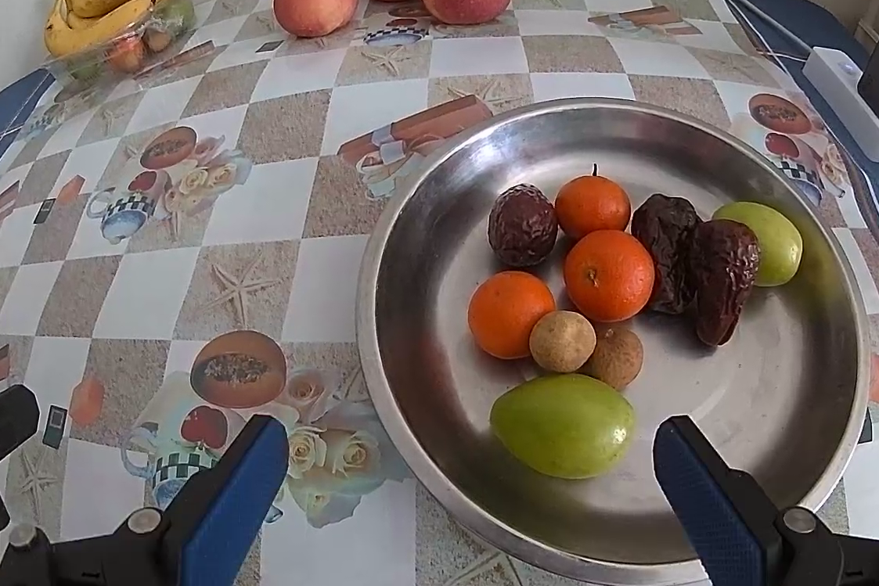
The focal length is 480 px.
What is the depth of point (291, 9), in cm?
32.1
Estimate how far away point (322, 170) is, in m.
0.270
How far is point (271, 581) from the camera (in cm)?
15.9
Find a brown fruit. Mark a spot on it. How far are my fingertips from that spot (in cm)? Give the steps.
Where the fingertips would meet: pixel (471, 420), depth: about 12.9 cm
Brown fruit: pixel (563, 338), depth: about 17.0 cm
Forward = object depth - fingertip depth = 17.0 - 12.9 = 4.1 cm
Right of the fingertips: about 3.3 cm
Down from the fingertips: about -1.8 cm
Straight-line distance = sqrt(forward^2 + right^2 + down^2) = sqrt(4.1^2 + 3.3^2 + (-1.8)^2) = 5.6 cm
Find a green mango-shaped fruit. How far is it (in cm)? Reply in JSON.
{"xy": [567, 426], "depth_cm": 16.0}
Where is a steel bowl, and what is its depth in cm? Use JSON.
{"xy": [776, 398], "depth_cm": 18.7}
